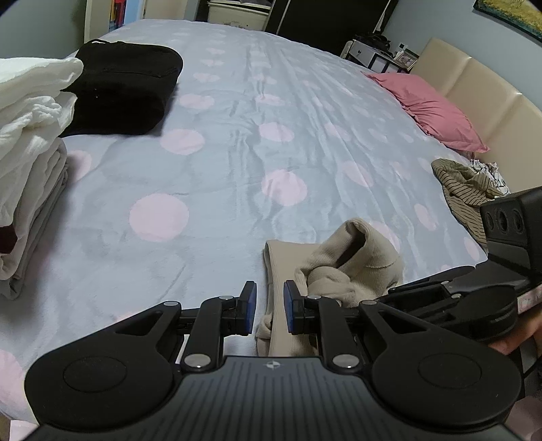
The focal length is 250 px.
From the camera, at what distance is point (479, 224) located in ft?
1.740

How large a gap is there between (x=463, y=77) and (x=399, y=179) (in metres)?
1.359

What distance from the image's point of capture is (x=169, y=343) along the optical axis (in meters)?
0.074

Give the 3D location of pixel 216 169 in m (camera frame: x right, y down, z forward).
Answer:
(-0.080, -0.085, 0.357)

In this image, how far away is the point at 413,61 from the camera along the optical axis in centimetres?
149.2

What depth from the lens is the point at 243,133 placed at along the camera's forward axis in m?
0.433

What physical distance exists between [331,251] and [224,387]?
173 millimetres

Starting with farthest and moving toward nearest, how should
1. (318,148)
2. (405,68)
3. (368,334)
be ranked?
(405,68) > (318,148) > (368,334)

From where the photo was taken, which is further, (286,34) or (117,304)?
(286,34)

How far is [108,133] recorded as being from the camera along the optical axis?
335 mm

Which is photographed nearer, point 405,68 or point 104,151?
point 104,151

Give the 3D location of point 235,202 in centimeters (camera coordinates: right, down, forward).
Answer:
(-4.8, -3.3, 33.2)

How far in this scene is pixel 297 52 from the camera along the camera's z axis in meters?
1.046

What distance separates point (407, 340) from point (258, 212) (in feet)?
0.931

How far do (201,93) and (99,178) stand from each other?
1.051 feet

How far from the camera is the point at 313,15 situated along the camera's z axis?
176.0cm

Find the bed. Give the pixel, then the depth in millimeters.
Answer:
[237,136], 424 millimeters

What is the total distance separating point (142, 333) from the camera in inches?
2.98

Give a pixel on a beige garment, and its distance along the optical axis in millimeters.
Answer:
(352, 268), 209 millimeters
